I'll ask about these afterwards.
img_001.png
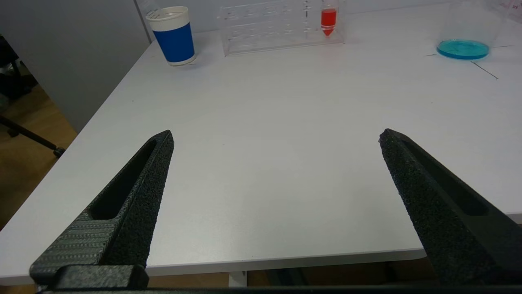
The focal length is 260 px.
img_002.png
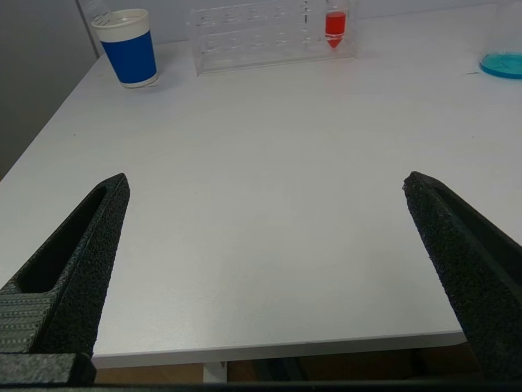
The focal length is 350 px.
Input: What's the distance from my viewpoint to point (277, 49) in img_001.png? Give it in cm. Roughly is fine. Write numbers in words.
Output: Fifty-three centimetres
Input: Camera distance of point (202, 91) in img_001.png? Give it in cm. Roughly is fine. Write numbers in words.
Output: Forty-four centimetres
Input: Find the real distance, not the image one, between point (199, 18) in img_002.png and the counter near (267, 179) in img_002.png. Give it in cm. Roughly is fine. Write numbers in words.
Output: Forty-five centimetres
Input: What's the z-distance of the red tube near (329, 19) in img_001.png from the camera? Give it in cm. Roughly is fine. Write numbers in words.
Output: Forty-nine centimetres
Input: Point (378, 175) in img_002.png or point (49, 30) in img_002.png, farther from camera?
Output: Point (49, 30) in img_002.png
